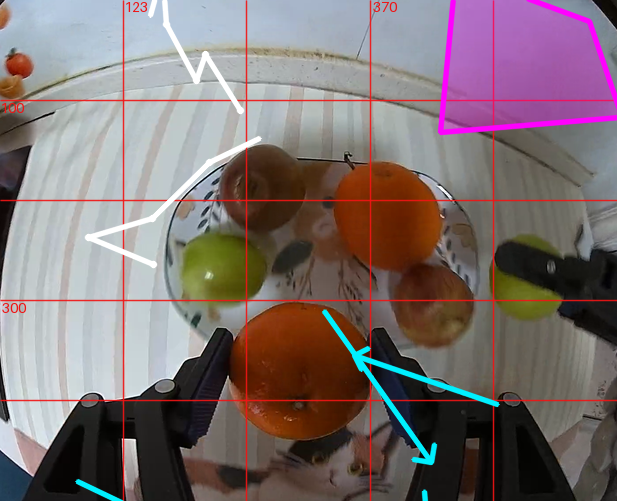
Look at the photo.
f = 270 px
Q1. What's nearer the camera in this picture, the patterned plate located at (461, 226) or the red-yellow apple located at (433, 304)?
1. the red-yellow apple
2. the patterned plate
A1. 1

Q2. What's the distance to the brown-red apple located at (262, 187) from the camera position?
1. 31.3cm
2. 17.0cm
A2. 2

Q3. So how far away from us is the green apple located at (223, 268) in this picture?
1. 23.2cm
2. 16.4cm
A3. 2

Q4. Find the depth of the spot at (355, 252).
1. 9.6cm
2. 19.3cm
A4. 2

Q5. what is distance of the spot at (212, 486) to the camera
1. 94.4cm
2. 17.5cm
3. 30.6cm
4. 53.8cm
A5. 2

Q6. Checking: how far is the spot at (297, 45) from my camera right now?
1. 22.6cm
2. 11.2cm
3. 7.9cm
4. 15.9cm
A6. 1

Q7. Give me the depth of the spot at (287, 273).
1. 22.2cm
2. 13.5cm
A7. 1

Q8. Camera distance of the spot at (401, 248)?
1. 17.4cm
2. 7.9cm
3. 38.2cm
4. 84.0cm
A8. 1

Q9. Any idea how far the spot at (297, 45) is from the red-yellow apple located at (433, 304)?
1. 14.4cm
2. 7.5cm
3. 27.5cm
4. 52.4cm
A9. 3

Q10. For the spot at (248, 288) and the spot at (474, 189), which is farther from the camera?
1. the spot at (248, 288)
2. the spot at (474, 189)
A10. 2

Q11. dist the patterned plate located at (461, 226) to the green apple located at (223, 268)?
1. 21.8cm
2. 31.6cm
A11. 1

